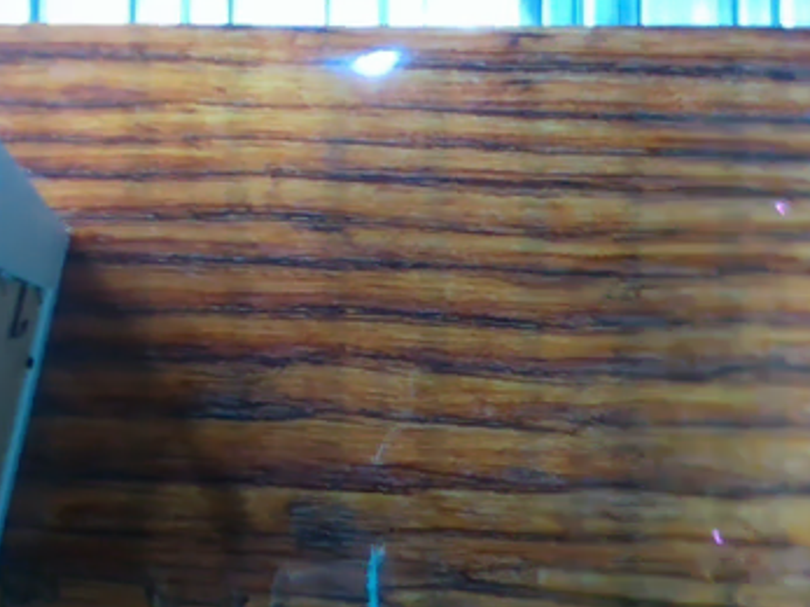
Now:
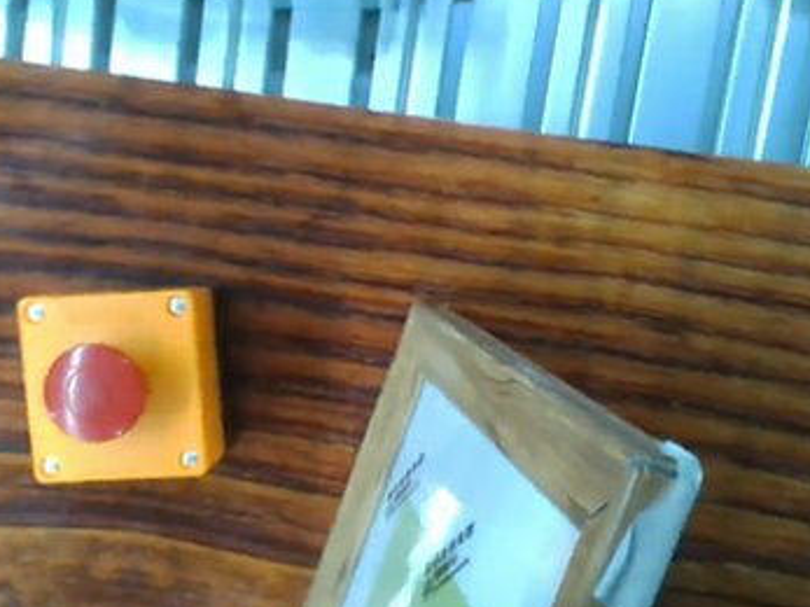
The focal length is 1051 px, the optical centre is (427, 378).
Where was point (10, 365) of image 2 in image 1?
out of view
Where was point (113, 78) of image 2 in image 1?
out of view
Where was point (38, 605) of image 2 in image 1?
out of view
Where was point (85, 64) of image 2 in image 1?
out of view
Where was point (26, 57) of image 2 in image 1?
out of view
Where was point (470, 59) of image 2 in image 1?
out of view
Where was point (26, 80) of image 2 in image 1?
out of view
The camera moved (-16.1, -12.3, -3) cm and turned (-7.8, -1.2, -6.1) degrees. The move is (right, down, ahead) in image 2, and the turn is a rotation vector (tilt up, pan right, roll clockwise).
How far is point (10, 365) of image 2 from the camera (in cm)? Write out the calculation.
Match in image 1: out of view, so can't triangulate
Estimated depth ≈ 43.9 cm
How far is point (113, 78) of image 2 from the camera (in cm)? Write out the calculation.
Match in image 1: out of view, so can't triangulate
Estimated depth ≈ 42.7 cm
